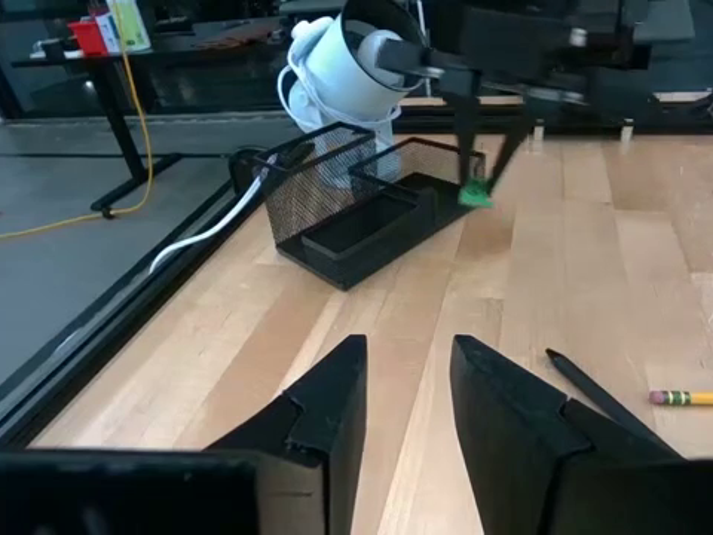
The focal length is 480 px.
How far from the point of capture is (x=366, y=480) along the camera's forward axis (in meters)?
0.268

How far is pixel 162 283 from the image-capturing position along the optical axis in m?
0.434

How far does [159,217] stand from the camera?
2487mm

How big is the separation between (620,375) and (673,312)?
0.265ft

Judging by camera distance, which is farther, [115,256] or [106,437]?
[115,256]

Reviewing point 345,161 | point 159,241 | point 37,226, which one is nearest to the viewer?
point 345,161

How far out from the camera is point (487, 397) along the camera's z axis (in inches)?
3.14

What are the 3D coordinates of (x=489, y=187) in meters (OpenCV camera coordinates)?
(0.103, -0.061, 0.370)

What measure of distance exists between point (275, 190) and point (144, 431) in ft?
0.735

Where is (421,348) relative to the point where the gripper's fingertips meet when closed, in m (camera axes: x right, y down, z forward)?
(0.034, 0.038, 0.237)

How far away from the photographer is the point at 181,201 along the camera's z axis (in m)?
2.628

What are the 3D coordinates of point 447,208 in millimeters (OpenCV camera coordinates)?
(94, -60, 492)

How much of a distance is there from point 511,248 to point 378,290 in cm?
13.0

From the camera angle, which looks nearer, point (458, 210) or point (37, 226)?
point (458, 210)

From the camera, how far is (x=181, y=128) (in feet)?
12.092

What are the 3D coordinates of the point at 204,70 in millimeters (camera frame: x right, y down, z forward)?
(-1113, -1440, 3541)

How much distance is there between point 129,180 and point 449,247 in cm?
284.8

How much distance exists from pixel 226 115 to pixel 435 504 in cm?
382.5

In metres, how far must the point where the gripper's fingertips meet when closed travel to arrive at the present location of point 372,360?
0.238

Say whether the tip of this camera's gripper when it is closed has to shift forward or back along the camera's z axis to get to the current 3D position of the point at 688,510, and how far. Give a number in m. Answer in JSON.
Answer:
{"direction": "back", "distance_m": 0.072}

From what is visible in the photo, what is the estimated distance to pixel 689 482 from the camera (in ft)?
0.122

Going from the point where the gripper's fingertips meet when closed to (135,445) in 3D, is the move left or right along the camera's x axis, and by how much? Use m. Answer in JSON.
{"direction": "left", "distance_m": 0.154}

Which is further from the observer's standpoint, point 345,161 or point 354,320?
point 345,161

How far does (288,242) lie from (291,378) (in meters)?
0.171

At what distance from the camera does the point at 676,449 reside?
10.15 inches

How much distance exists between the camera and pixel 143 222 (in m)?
2.474

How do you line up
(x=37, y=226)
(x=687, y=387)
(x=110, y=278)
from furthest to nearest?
(x=37, y=226)
(x=110, y=278)
(x=687, y=387)
